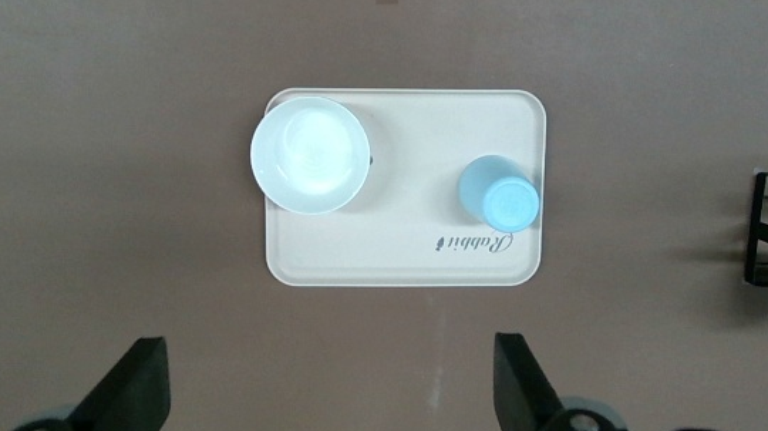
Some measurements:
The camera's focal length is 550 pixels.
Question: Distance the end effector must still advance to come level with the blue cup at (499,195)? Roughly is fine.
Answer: 36 cm forward.

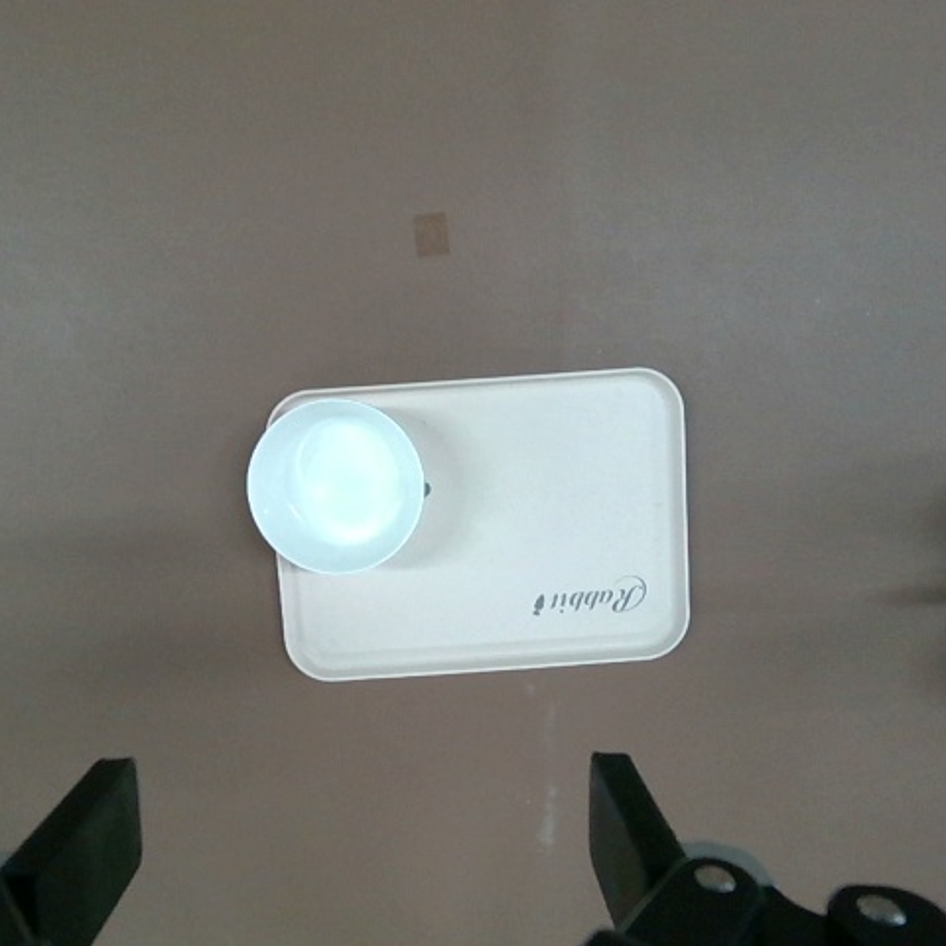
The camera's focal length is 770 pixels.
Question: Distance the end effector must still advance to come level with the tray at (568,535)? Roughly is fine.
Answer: 41 cm forward.

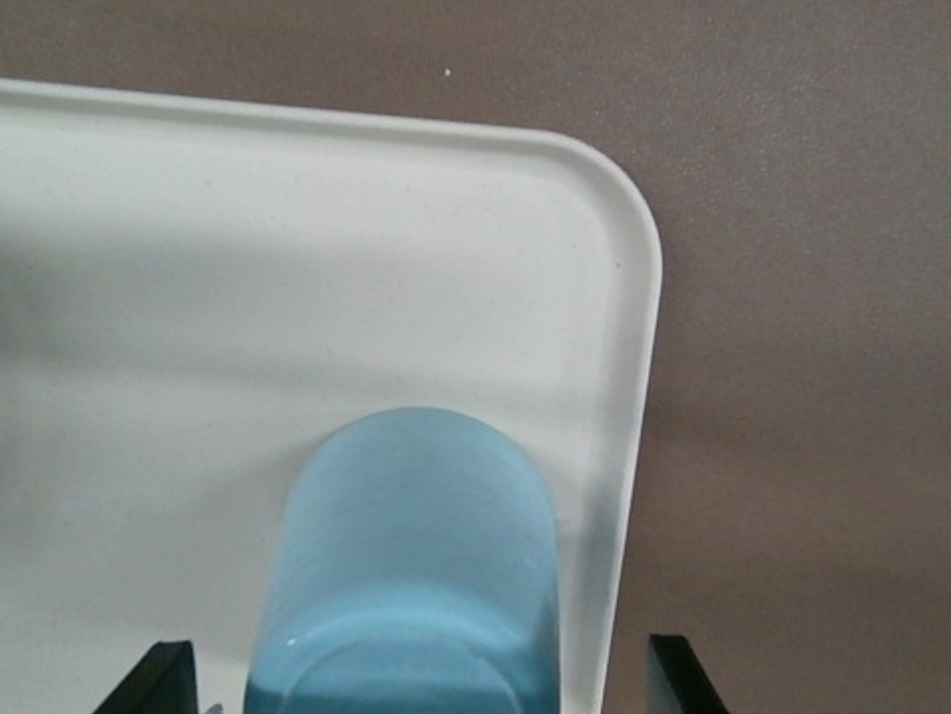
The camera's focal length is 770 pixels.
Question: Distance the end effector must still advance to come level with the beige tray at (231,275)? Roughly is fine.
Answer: 4 cm forward.

